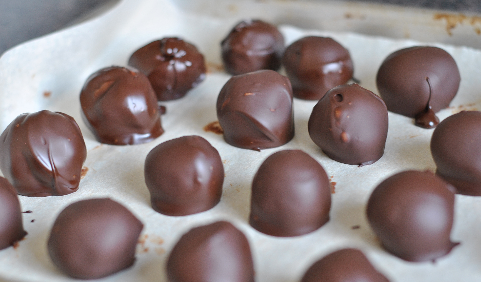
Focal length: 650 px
need width of the chocolate truffle at pixel (413, 215)
Measure in centimetres.
3.1 centimeters
What's the z-distance of the chocolate truffle at pixel (413, 215) from the camera? Measure in centimetres.
21.4 centimeters
